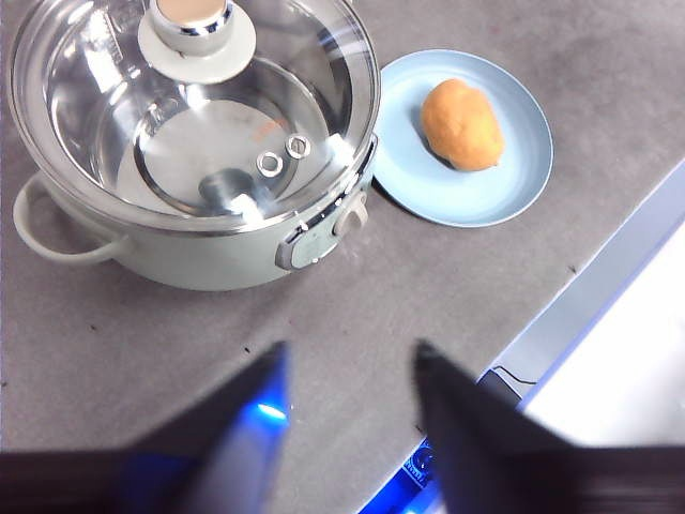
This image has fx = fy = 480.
Estimate the distance from the camera to the point at (371, 121). A rough figure will do.
34 centimeters
Estimate how far from the lens the point at (461, 410) is. A rough figure will do.
9 centimeters
What's nearer the camera in this picture, the point at (186, 271) or the point at (395, 396)?
the point at (186, 271)
Depth to the point at (376, 312), please. A rough figure will do.
44 centimeters
